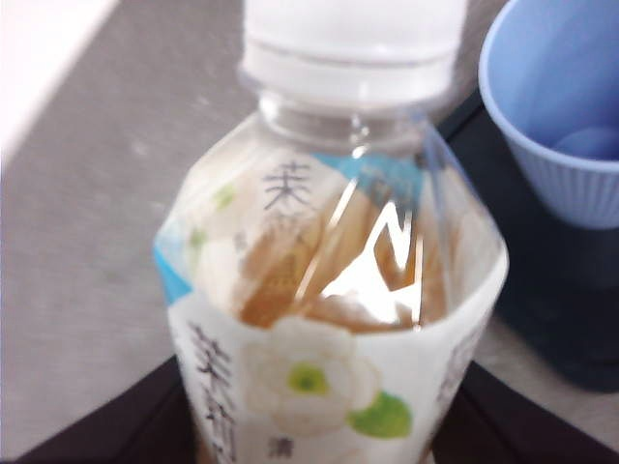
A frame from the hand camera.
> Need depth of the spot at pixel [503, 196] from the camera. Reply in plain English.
That's 0.25 metres.
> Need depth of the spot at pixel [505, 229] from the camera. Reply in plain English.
That's 0.24 metres.
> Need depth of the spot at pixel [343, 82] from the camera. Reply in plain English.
That's 0.29 metres.
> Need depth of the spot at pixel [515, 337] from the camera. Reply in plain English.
That's 0.23 metres.
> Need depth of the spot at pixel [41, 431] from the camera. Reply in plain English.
That's 0.41 metres.
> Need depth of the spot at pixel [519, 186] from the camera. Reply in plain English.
That's 0.24 metres.
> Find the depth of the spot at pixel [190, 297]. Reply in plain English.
0.07 metres or so.
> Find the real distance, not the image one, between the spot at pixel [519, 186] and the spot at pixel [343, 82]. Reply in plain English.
They're about 0.13 metres apart.
